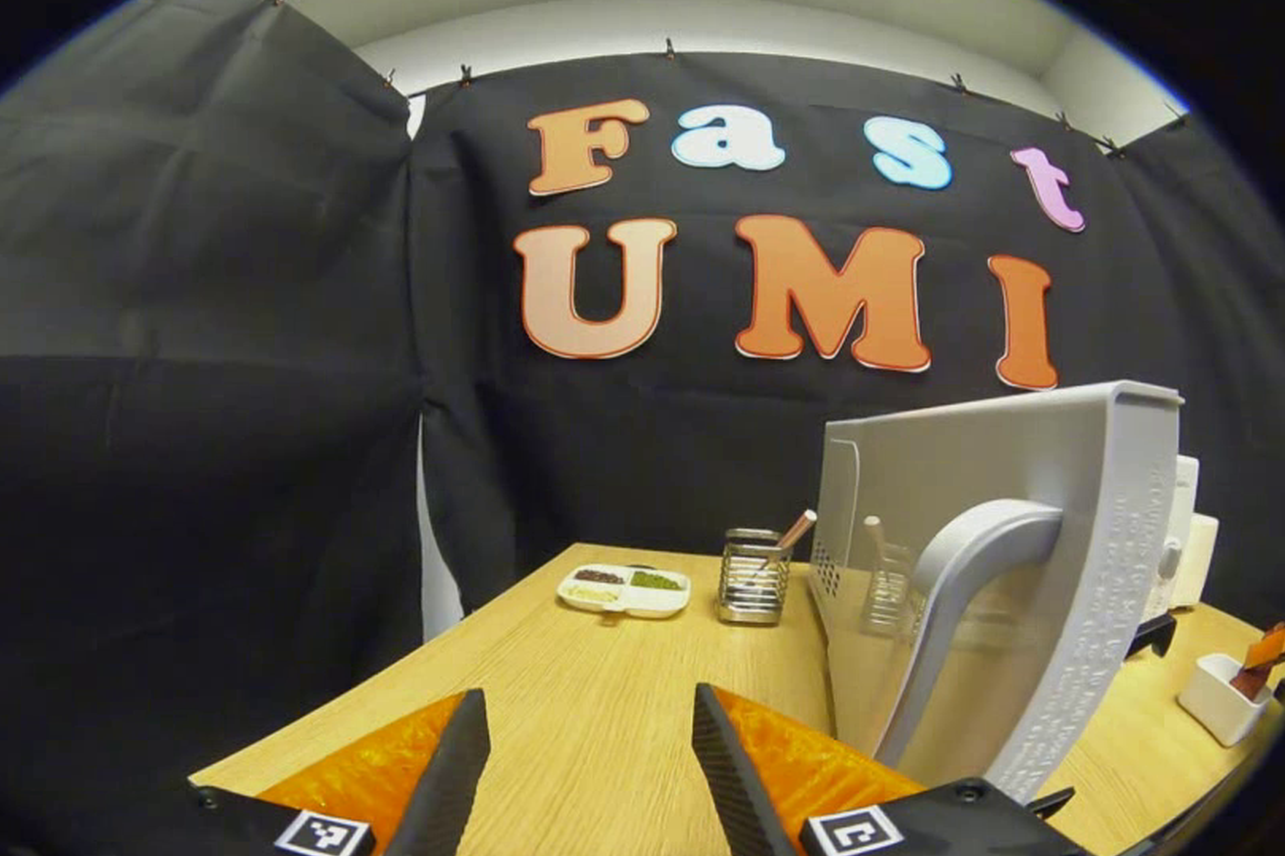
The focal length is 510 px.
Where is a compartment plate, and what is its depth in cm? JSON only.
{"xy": [625, 589], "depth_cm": 64.9}
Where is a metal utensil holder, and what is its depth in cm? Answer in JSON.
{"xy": [755, 577], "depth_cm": 57.3}
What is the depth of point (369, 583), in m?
0.911
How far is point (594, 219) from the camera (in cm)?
86.8
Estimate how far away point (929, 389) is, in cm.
73.5
